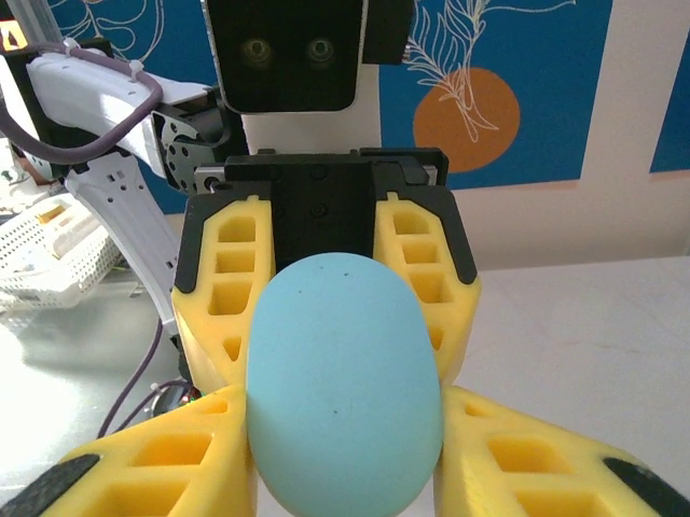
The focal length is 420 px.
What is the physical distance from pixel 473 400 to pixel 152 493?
5.8cm

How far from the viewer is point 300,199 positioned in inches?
5.83

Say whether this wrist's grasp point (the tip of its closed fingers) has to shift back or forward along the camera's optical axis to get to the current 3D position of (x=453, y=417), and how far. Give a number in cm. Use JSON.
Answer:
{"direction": "back", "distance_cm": 1.8}

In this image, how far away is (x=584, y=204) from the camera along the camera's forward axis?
0.712 m

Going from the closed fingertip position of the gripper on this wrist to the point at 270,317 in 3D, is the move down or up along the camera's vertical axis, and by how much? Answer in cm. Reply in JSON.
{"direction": "up", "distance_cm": 2.1}

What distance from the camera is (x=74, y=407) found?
57.1cm

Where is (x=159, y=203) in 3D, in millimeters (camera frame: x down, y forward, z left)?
(-94, 734, 318)

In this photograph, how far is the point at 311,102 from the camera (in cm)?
13.1

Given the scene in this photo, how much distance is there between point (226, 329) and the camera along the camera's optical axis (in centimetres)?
10.3

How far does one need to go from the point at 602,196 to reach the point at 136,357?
795mm

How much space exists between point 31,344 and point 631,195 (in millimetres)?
1031

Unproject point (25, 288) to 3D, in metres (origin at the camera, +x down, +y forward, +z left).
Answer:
(0.054, 0.717, 0.542)

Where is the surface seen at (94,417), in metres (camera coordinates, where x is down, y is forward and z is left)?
(0.212, 0.552, 0.326)

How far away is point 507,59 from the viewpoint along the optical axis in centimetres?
60.1

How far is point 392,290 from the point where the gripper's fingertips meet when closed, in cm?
2.8

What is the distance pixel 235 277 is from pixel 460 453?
0.071 m

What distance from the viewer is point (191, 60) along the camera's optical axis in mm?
620

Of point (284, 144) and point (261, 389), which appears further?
point (284, 144)

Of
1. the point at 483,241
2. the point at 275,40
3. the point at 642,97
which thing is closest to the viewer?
the point at 275,40

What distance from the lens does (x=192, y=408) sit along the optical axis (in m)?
0.079

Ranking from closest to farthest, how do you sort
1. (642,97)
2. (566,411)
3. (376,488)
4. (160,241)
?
(376,488) < (160,241) < (566,411) < (642,97)

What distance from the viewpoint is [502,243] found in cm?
75.9

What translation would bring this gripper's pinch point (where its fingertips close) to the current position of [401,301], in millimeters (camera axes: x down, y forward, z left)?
(-24, 0, -12)

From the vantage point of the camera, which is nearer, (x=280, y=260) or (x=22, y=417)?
(x=280, y=260)

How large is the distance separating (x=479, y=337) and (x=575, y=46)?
43.1cm

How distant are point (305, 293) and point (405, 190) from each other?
0.061m
